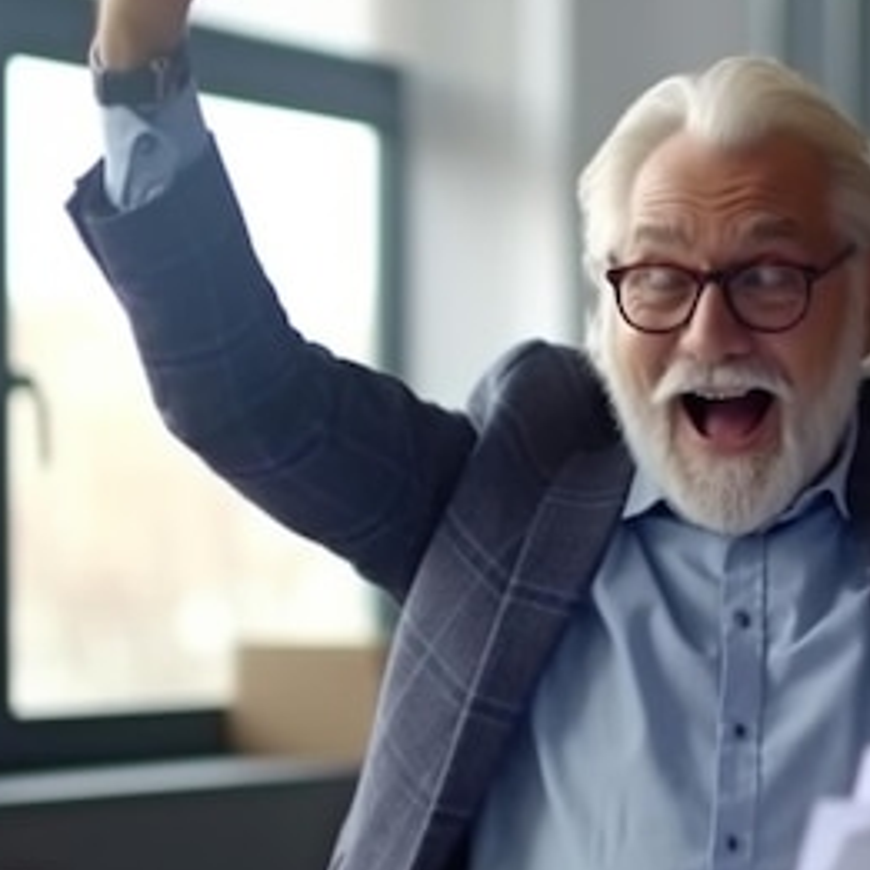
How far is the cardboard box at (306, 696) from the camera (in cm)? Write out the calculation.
Endpoints: (232, 703), (376, 703)
Actual size ≈ 22.5 cm
Apparent size = 376 - 232 = 144 px
Focal length ≈ 2730 px
Depth = focal length * actual size / apparent size = 2730 * 22.5 / 144 = 426.6 cm
